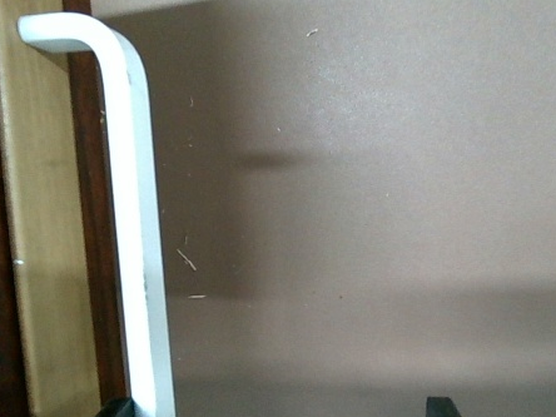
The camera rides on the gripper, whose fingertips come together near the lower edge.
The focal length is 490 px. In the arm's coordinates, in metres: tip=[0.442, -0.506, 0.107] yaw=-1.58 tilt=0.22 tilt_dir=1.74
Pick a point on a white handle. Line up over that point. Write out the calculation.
White handle: pixel (61, 31)
Going straight down, the gripper lands at: (341, 309)
Offset right in the image ≈ -0.059 m
Offset up in the image ≈ 0.122 m
Image right, in the arm's axes = (cos(yaw), sin(yaw)) = (cos(-1.58), sin(-1.58)) = (-0.009, -1.000)
Image up, in the arm's axes = (-sin(yaw), cos(yaw)) = (1.000, -0.009)
Move = offset right × image right + offset up × image up = -0.059 × (-0.009, -1.000) + 0.122 × (1.000, -0.009) = (0.123, 0.058) m
Target = tip + move = (0.442, -0.506) + (0.123, 0.058) = (0.565, -0.448) m
Distance to move = √(0.123² + 0.058²) = 0.136 m
Lined up already (within 0.02 m)? 0.136 ≥ 0.02, so no
